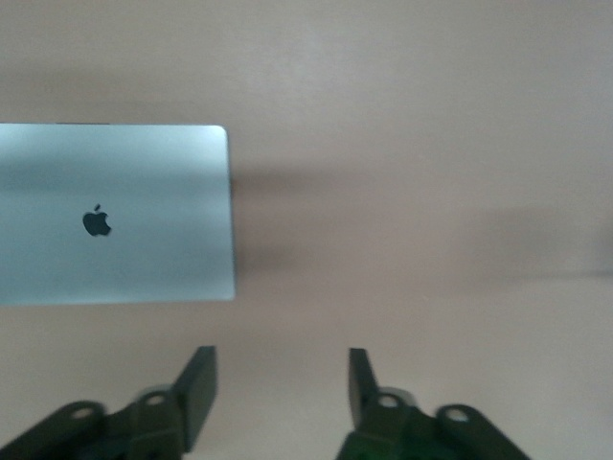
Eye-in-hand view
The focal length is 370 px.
Input: I'd like to know the vertical offset, gripper frame, from my fingers' line to the laptop at column 115, row 216. Roughly is fine.
Output: 5 cm up.
Input: Estimate how much forward motion is left before the fingertips draw level with the laptop at column 115, row 216. Roughly is fine.
Output: 27 cm.
Input: Do we move right or left to line up with the laptop at column 115, row 216?
Output: Left.
